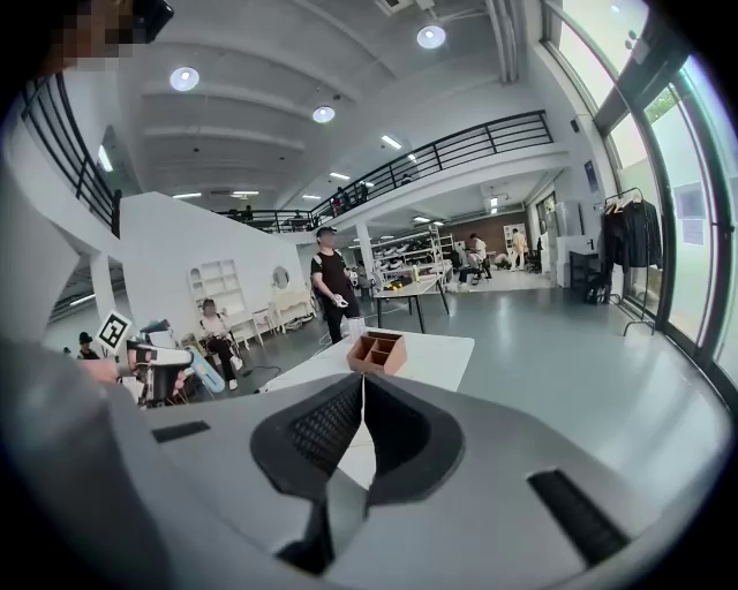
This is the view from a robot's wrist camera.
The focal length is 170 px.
Operator: camera to the surface at (x=260, y=327) distance pls
Use cm. Number only.
Robot: 363
Operator: Say how far the surface at (x=291, y=246) is from the surface at (x=502, y=191). Use cm. Number only.
Robot: 609
Operator: What distance separates the surface at (x=434, y=191) from the surface at (x=256, y=256)? Use cm. Number only.
Robot: 442
Operator: Depth estimate for the surface at (x=376, y=357), please. Use cm. Number only.
Robot: 66
Operator: Which one is more distant from the lens: the surface at (x=434, y=191) or the surface at (x=303, y=417)?
Robot: surface at (x=434, y=191)
